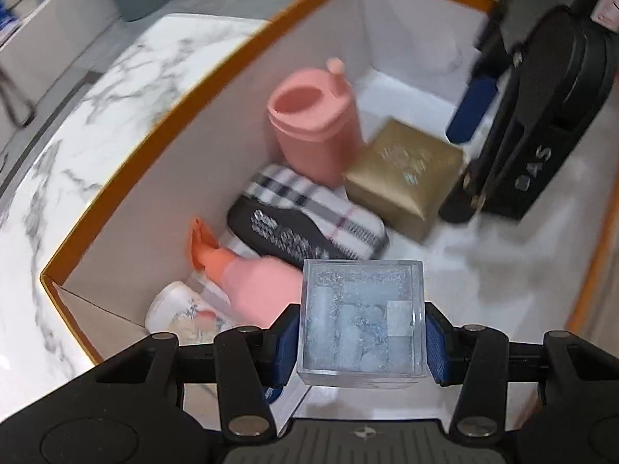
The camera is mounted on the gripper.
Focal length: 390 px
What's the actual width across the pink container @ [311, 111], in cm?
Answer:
5.1 centimetres
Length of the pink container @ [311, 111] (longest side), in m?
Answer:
0.080 metres
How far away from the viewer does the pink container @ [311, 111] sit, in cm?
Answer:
21.9 centimetres
